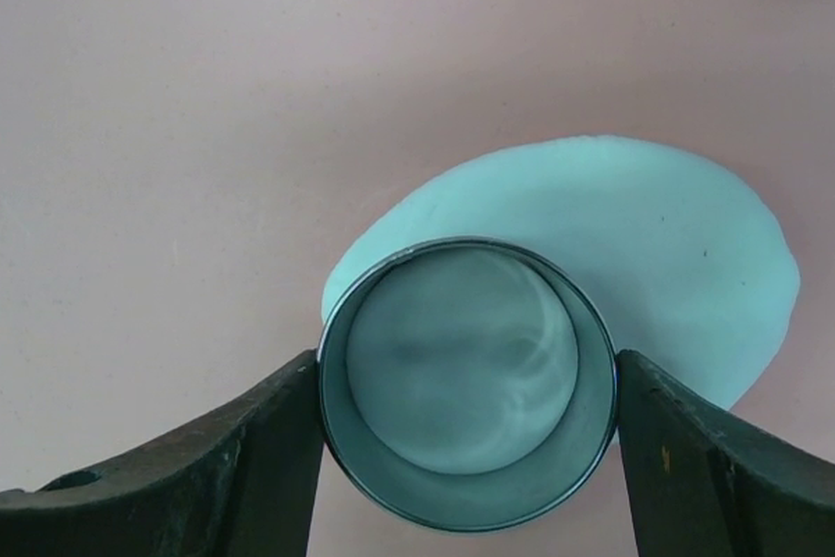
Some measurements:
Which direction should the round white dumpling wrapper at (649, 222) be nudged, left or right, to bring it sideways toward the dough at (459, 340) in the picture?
left

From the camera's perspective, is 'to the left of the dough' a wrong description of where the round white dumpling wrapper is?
yes

